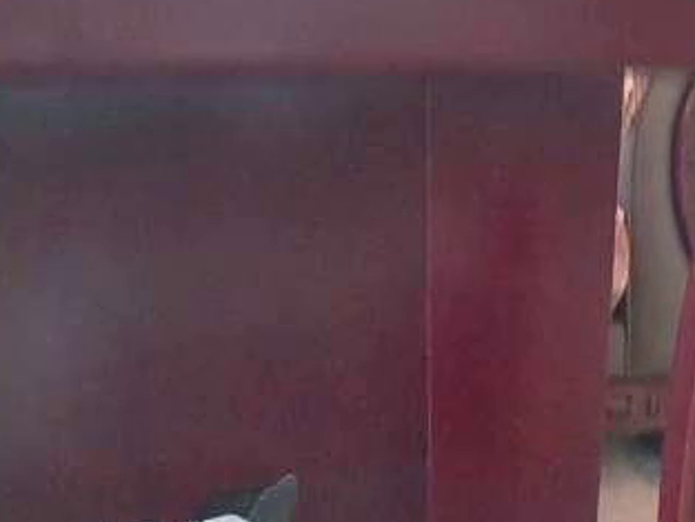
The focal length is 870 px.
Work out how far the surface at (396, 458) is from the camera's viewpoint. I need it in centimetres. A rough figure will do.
80 cm
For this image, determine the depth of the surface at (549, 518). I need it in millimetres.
837 mm
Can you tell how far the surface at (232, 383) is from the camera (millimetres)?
763 mm
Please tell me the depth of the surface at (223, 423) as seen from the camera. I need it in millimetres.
771 mm
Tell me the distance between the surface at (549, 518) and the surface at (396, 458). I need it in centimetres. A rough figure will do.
17 cm
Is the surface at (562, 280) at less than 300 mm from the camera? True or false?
false
